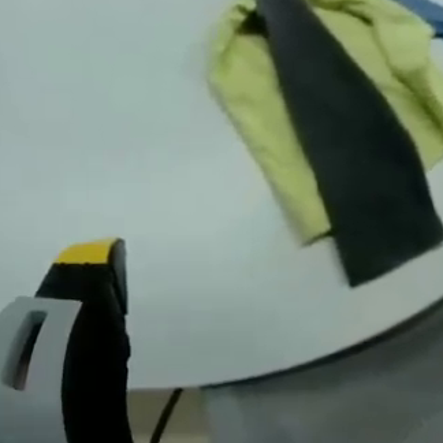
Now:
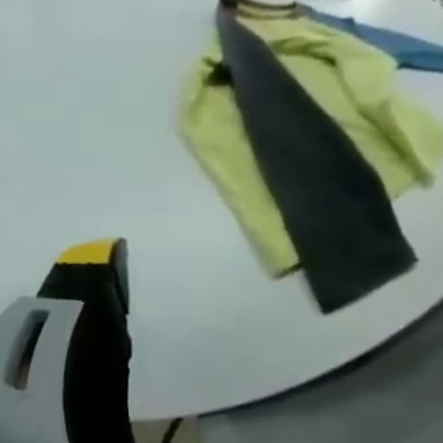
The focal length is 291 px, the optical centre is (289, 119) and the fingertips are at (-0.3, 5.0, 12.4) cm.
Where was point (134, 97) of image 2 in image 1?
[160, 43]
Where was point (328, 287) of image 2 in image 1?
[358, 257]
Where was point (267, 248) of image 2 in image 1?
[297, 212]
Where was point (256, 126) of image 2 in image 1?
[290, 80]
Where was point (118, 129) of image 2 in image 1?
[140, 75]
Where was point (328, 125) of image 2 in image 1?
[365, 84]
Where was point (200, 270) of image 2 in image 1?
[223, 231]
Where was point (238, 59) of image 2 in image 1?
[272, 9]
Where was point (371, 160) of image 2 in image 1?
[406, 126]
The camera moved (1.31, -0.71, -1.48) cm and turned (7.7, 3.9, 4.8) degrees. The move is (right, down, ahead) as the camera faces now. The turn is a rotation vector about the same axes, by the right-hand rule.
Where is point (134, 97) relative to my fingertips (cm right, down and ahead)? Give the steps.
Match in image 1: (160, 43)
Lens distortion: too large to triangulate
Depth by eye ≈ 27.7 cm
Right of the camera ≈ -16.4 cm
Down from the camera ≈ -2.3 cm
From the fingertips = (right, down, depth) - fingertips = (-16.4, -2.3, 27.7) - (-0.3, 5.0, 12.4) = (-16.1, -7.3, 15.3) cm
Would the fingertips close on that exact spot? no
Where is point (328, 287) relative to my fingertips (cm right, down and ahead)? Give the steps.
Match in image 1: (358, 257)
Lens distortion: too large to triangulate
Depth by eye ≈ 17.2 cm
Right of the camera ≈ 2.7 cm
Down from the camera ≈ 11.4 cm
From the fingertips = (right, down, depth) - fingertips = (2.7, 11.4, 17.2) - (-0.3, 5.0, 12.4) = (3.0, 6.4, 4.8) cm
Would the fingertips close on that exact spot? no
